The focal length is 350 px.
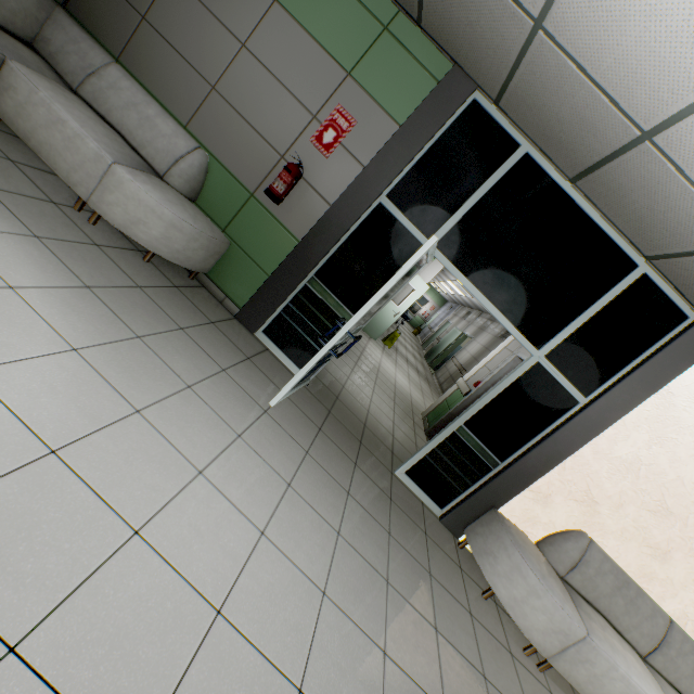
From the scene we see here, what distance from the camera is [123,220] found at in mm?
3062

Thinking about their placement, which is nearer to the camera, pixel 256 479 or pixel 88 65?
pixel 256 479

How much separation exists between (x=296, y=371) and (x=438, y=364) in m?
12.6

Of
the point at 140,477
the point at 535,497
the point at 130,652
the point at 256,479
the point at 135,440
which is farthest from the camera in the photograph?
the point at 535,497

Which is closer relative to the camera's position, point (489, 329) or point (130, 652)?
point (130, 652)

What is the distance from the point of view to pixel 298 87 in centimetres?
346

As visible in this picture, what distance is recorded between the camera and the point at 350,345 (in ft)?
10.4

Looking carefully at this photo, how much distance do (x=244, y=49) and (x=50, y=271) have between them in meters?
2.90

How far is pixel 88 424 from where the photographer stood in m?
1.71

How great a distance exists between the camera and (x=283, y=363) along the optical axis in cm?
398

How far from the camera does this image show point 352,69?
336 cm

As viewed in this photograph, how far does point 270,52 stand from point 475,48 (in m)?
1.97

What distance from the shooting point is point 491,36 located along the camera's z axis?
2.60 metres

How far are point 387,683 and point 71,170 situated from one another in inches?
172

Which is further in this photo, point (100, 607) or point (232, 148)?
point (232, 148)

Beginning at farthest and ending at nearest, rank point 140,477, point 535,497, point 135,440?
point 535,497 → point 135,440 → point 140,477

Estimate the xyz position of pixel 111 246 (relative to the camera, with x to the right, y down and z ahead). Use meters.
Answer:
(-2.10, -0.89, 3.09)

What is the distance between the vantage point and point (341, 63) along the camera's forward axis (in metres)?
3.37

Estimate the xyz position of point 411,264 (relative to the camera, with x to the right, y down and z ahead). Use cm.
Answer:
(50, -65, 270)

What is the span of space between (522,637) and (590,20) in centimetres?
490

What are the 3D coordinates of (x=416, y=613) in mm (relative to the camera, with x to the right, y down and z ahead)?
(502, 1912, 2492)

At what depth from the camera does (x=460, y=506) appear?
12.8ft

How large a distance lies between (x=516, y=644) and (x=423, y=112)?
16.6 ft
